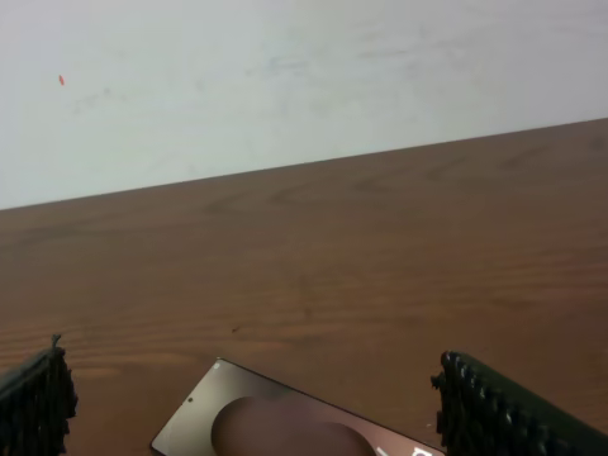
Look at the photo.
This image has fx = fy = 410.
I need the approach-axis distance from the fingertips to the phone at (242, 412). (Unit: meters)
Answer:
The phone at (242, 412) is 0.114 m ahead.
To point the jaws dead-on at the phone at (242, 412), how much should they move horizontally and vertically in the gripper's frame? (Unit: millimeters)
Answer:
The gripper should go 15 mm left and 150 mm down.
